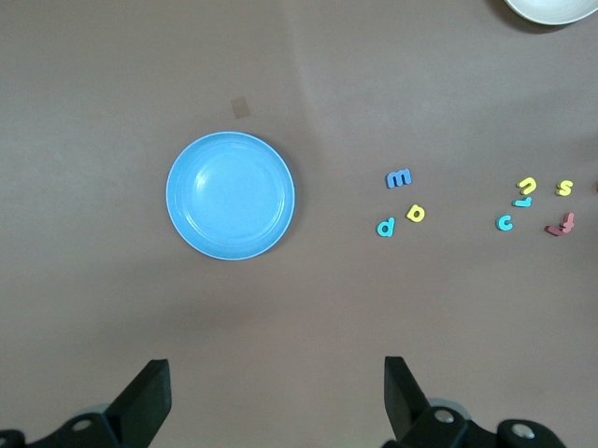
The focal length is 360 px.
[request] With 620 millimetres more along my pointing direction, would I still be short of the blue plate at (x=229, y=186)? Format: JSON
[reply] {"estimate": false}
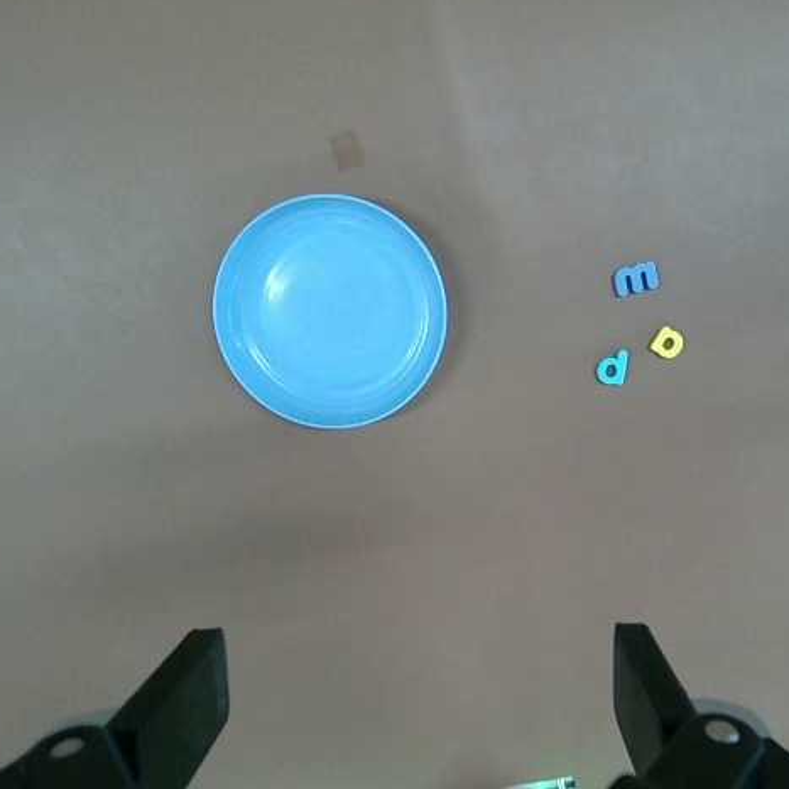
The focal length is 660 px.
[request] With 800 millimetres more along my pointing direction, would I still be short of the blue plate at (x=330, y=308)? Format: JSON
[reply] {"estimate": false}
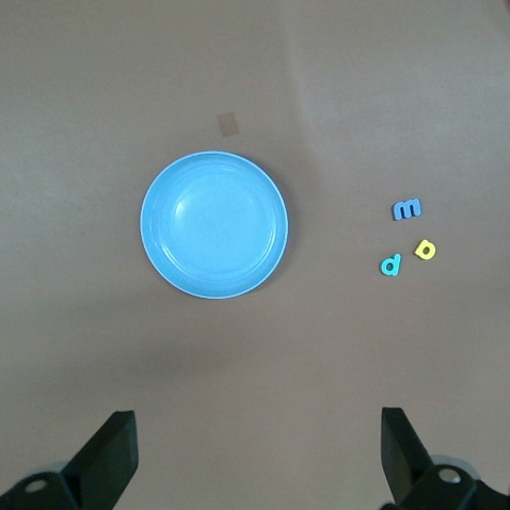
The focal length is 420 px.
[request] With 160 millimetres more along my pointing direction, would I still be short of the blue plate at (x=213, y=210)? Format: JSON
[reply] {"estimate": true}
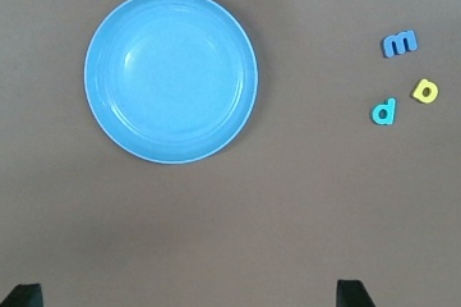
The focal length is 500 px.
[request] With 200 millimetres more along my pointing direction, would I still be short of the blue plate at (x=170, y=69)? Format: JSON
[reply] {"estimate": true}
